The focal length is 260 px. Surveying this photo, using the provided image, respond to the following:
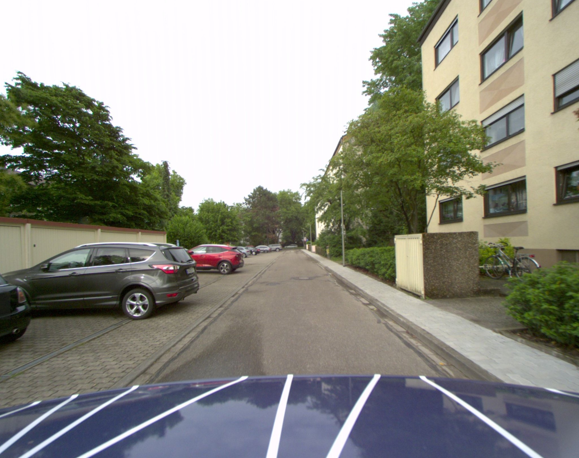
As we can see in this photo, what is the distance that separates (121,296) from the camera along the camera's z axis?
544 cm

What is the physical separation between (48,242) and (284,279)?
862cm

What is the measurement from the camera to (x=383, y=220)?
21532mm

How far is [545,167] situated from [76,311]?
13.2 m

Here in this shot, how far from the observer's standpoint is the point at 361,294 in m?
7.67

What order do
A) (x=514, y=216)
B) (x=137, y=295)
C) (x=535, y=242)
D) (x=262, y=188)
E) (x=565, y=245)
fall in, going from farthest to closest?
1. (x=262, y=188)
2. (x=514, y=216)
3. (x=535, y=242)
4. (x=565, y=245)
5. (x=137, y=295)

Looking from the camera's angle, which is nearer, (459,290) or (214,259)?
(459,290)

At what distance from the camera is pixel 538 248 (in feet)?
26.9

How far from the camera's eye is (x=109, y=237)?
1151 cm

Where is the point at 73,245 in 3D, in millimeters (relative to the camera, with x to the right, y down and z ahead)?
(-8016, 630, 9571)

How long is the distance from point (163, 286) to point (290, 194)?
76.1 metres

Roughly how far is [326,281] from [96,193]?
54.5ft

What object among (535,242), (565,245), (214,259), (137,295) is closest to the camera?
(137,295)

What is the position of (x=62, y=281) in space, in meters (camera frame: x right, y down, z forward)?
(-4.92, 1.15, 5.54)

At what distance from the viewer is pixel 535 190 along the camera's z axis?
831 cm

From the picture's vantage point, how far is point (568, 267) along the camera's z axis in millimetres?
7354

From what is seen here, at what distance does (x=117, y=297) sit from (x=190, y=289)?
147 cm

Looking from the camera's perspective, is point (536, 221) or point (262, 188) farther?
point (262, 188)

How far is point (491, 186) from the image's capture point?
1014cm

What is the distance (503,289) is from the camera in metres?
6.82

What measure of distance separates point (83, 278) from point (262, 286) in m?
5.75

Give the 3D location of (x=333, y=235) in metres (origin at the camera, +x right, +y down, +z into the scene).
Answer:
(3.84, 0.63, 22.47)

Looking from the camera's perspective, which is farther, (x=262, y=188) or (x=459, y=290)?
(x=262, y=188)
